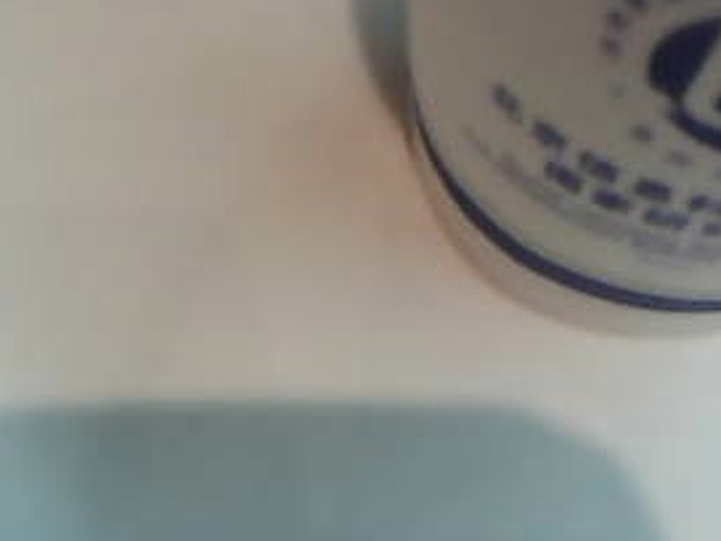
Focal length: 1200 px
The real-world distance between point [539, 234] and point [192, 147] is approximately four centimetres.
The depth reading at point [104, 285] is thirteen centimetres.
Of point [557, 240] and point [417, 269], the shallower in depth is point [557, 240].
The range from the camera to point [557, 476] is thirteen centimetres.
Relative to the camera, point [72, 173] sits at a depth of fourteen centimetres.
